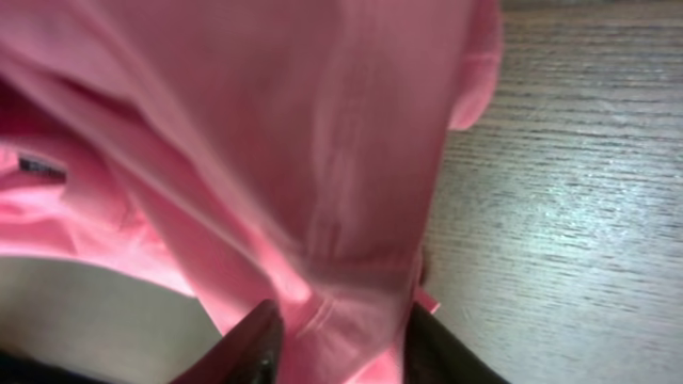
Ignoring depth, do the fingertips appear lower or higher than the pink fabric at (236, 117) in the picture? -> Lower.
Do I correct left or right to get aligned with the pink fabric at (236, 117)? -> Left.
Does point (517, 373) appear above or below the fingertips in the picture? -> Below.
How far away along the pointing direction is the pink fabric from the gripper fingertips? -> Approximately 28 millimetres.
